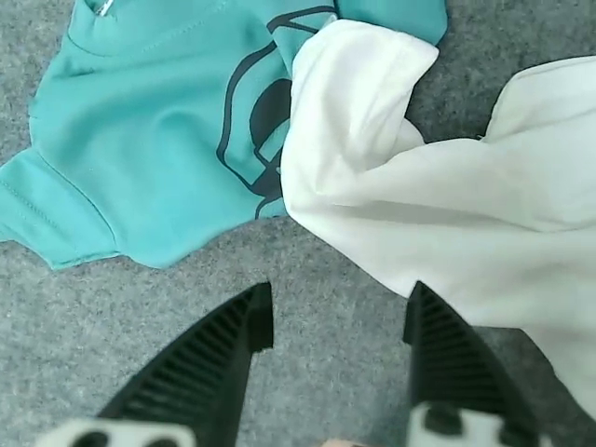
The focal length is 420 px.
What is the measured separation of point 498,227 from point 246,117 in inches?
5.31

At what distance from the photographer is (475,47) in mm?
218

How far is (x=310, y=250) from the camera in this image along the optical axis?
23.4cm

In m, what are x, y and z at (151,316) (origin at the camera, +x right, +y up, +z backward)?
(-0.084, -0.054, -0.246)

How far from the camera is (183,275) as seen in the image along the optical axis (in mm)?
242

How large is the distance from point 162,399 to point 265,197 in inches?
4.95

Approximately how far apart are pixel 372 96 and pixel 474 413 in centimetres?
13.9

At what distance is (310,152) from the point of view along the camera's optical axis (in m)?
0.18

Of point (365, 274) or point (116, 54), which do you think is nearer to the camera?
point (116, 54)

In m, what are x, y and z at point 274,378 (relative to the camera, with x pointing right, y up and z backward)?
(-0.012, -0.088, -0.240)

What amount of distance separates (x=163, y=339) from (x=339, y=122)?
6.33 inches

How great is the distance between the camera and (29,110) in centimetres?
20.8

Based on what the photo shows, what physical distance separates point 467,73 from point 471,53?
0.01 metres

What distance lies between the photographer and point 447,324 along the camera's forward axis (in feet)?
0.35

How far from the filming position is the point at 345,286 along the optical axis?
233 millimetres

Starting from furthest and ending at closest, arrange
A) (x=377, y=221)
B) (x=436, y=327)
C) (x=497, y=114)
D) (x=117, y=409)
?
(x=497, y=114) → (x=377, y=221) → (x=436, y=327) → (x=117, y=409)

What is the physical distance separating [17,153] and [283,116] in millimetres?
164

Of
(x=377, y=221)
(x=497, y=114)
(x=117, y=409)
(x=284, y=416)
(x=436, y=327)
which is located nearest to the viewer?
(x=117, y=409)

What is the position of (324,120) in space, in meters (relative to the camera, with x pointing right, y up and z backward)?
(0.012, 0.044, -0.176)

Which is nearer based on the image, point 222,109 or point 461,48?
point 222,109

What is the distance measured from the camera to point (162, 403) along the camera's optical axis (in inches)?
3.27

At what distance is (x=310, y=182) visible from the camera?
183 mm

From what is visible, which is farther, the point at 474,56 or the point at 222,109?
the point at 474,56
